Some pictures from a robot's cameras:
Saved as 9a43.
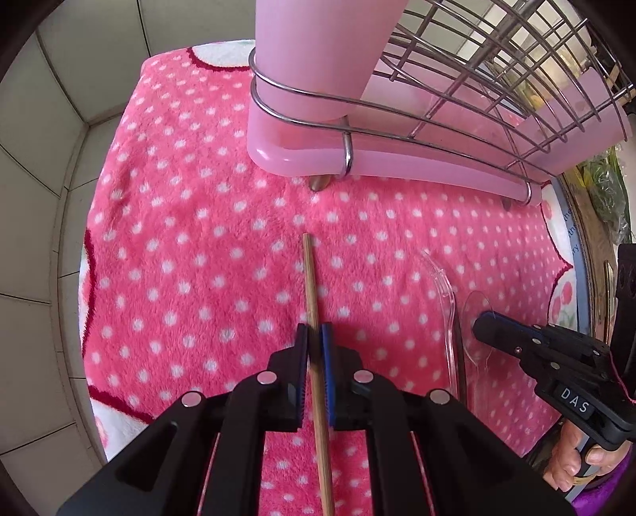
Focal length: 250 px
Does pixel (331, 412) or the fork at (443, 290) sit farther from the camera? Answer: fork at (443, 290)
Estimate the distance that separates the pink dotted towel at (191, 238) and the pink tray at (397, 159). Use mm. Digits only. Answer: 123
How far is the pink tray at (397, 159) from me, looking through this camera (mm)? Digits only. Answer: 120
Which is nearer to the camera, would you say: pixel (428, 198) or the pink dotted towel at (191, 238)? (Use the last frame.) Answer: pink dotted towel at (191, 238)
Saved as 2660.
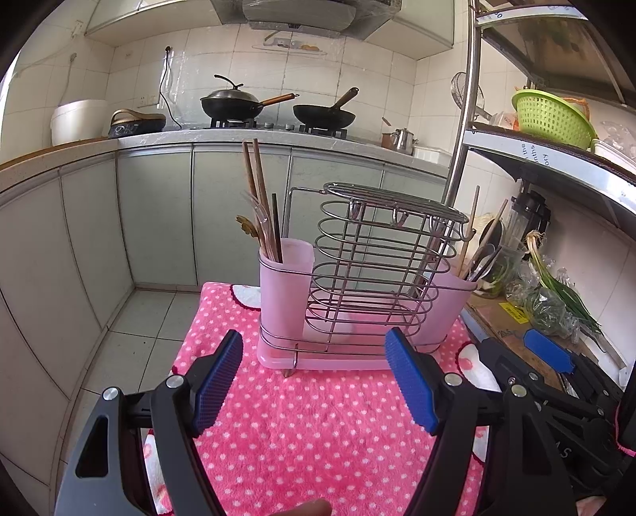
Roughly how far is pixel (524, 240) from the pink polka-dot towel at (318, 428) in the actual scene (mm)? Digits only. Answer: 690
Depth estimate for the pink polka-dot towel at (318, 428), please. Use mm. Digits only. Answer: 242
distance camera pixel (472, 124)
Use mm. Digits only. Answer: 428
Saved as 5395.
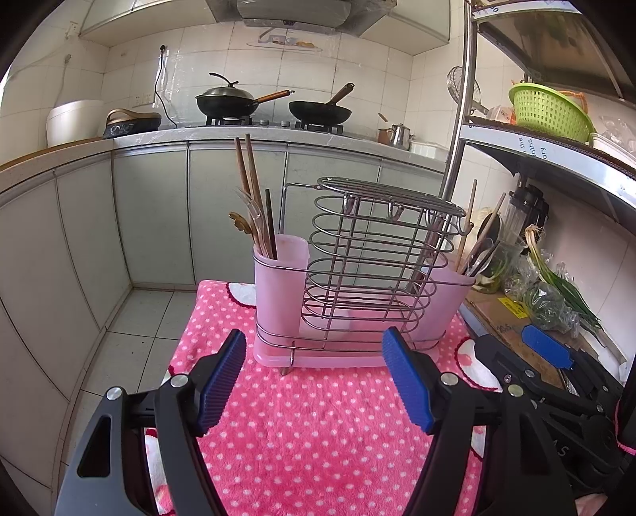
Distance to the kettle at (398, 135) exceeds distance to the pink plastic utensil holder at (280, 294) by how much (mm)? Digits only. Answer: 860
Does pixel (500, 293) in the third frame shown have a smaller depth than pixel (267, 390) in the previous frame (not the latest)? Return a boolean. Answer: false
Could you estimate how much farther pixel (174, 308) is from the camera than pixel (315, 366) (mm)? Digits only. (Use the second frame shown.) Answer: 718
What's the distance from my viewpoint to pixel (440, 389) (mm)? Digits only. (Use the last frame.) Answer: 69
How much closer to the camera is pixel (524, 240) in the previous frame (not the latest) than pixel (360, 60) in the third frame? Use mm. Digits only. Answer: 603
